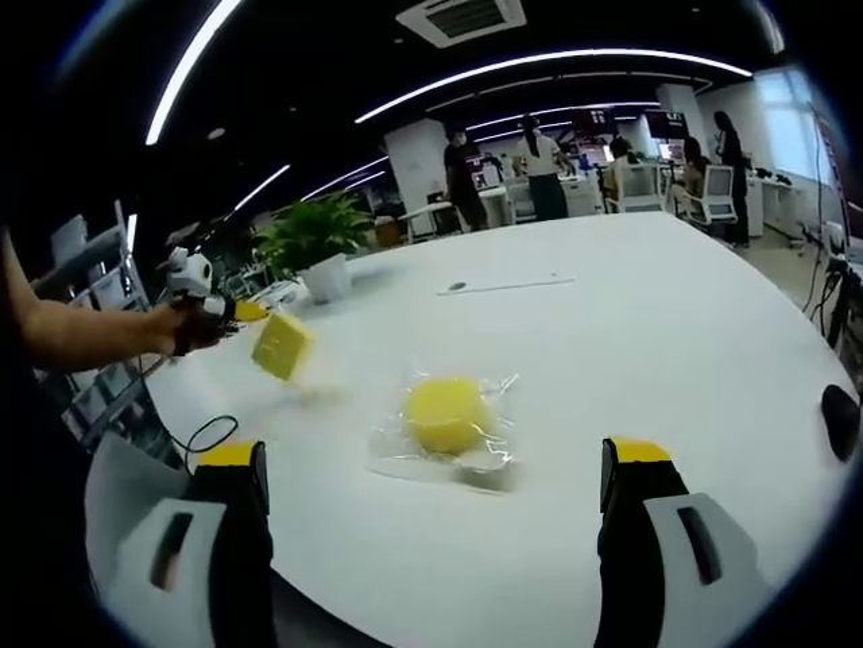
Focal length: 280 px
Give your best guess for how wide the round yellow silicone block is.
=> Approx. 80 millimetres.
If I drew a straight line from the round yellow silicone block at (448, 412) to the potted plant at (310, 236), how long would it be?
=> Approx. 689 millimetres.
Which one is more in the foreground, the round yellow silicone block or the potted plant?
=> The round yellow silicone block.
